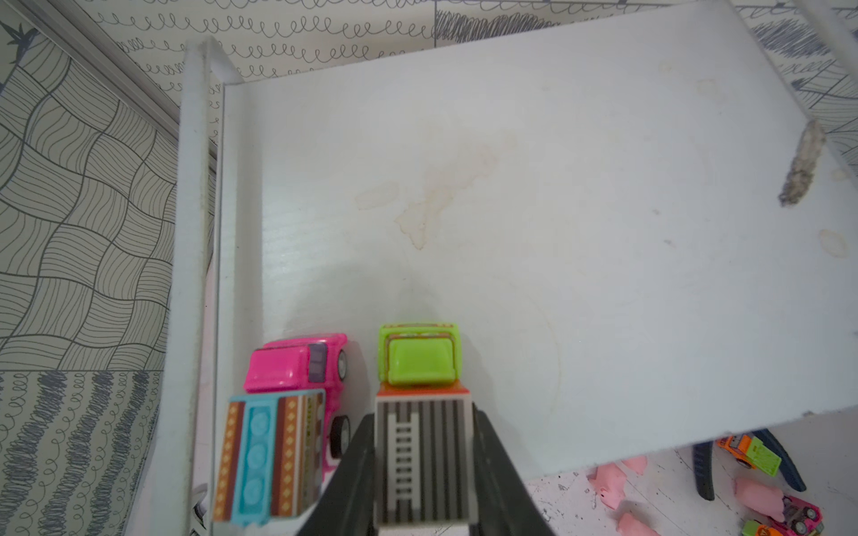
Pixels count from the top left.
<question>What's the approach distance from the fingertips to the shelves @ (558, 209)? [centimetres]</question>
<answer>7.0 centimetres</answer>
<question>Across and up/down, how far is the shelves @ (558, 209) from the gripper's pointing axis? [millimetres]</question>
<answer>62 millimetres to the right; 46 millimetres up</answer>
